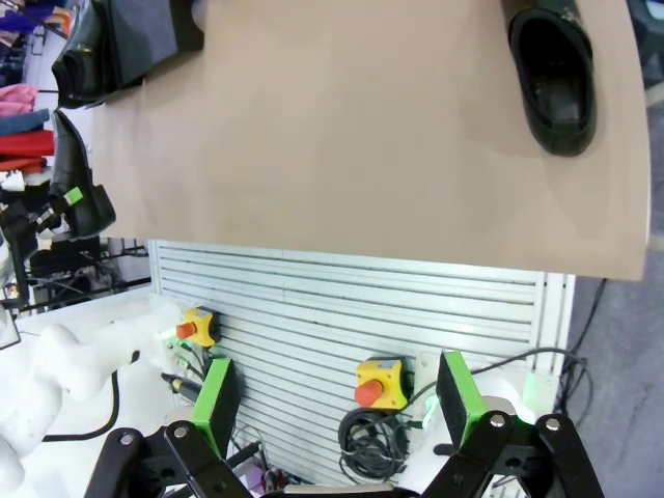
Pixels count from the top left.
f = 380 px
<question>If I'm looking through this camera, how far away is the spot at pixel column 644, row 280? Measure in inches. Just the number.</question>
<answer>36.9</answer>
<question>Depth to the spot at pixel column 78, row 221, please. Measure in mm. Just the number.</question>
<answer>568</answer>
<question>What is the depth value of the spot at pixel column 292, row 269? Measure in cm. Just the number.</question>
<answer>74.3</answer>
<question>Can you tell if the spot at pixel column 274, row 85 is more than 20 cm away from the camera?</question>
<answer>yes</answer>
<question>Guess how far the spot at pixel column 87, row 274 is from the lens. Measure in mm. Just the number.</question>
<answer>3232</answer>
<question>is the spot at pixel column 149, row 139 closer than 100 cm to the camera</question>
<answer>yes</answer>
